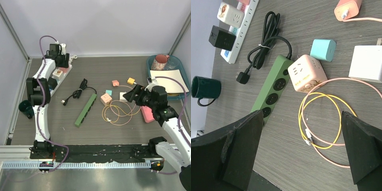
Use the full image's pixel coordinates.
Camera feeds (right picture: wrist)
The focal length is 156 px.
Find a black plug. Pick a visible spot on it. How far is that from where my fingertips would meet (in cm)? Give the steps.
Where the fingertips would meet: at (300, 114), depth ≈ 14.9 cm
Black plug: at (220, 38), depth ≈ 52.1 cm
Ahead = object depth - fingertip depth = 52.1 - 14.9 = 37.2 cm
Right of the fingertips ≈ -27.8 cm
Down from the fingertips ≈ -21.0 cm
Total distance = sqrt(ahead^2 + right^2 + down^2) = sqrt(37.2^2 + (-27.8)^2 + (-21.0)^2) = 51.0 cm
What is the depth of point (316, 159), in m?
0.334
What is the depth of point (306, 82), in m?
0.299
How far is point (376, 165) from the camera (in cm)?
7.6
